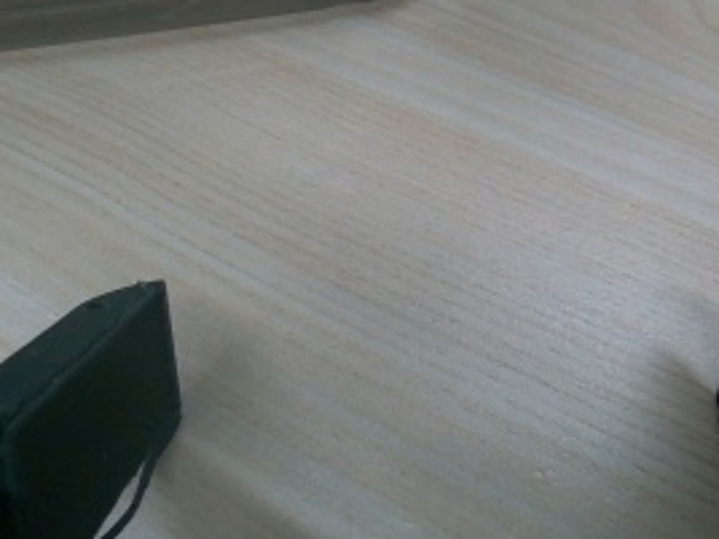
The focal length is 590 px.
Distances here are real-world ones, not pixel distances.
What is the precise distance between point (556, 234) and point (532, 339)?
0.074ft

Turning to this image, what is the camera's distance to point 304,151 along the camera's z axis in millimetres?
123

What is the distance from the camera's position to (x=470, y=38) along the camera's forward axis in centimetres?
13.6

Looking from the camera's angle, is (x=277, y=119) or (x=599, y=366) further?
(x=277, y=119)

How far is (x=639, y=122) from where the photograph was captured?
122mm

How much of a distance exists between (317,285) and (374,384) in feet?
0.071

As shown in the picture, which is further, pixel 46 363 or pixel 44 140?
pixel 44 140

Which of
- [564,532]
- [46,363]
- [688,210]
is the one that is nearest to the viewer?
[46,363]

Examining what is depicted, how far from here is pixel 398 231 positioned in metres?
0.113

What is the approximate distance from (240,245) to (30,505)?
6.3 centimetres

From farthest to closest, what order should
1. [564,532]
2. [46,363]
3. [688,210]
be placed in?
[688,210], [564,532], [46,363]

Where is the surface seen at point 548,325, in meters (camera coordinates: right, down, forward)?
(0.034, 0.010, 0.103)

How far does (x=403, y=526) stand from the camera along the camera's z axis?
0.294 feet

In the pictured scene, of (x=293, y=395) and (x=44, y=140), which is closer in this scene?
(x=293, y=395)

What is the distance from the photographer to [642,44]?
0.435 feet

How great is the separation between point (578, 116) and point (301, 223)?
64 mm

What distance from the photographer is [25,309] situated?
0.110 m

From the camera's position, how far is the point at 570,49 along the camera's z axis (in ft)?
0.436

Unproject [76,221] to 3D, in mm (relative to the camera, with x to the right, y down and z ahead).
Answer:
(-56, -10, 119)

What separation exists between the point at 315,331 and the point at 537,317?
40mm

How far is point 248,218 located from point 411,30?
0.203 feet

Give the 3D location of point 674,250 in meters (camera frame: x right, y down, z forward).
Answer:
(0.061, -0.004, 0.108)

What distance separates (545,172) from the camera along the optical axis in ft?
0.386
